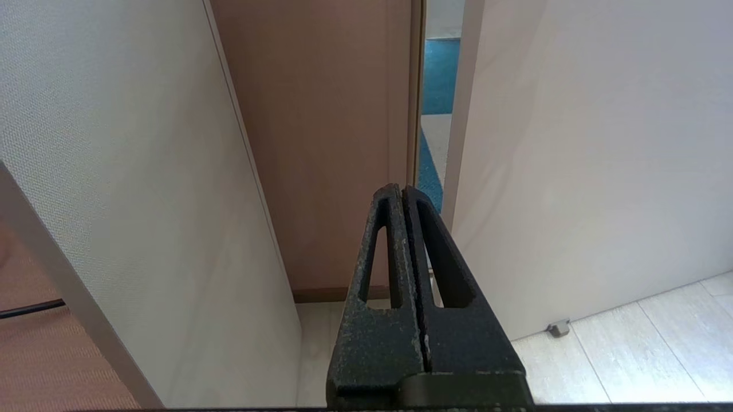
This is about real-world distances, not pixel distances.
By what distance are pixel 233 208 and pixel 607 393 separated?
823mm

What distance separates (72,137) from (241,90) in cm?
42.8

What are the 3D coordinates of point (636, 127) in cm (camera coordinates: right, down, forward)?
(40.2, -12.6, 55.2)

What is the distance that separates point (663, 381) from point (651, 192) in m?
0.431

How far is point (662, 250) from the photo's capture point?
0.775 meters

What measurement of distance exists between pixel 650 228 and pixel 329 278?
720mm

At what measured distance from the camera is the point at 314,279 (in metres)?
0.984

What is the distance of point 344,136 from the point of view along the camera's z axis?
2.395 feet

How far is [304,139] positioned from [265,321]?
0.342m

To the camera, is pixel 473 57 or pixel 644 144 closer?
pixel 473 57

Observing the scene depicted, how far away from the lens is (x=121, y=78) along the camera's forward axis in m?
0.298

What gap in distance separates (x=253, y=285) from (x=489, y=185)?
1.296ft

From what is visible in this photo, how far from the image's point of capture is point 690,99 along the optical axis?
54.4 cm

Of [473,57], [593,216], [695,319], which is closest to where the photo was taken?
[473,57]

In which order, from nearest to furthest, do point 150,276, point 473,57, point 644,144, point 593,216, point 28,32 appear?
point 28,32 < point 150,276 < point 473,57 < point 644,144 < point 593,216

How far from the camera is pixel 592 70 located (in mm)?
472

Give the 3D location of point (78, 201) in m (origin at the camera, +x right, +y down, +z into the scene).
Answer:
(-0.194, -0.007, 0.247)

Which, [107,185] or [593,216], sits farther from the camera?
[593,216]

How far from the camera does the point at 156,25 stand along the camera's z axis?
0.356 meters

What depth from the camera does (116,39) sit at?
294 millimetres

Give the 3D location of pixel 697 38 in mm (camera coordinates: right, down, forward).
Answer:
(429, -226, 480)

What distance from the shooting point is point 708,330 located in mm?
853

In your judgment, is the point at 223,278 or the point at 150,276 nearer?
the point at 150,276
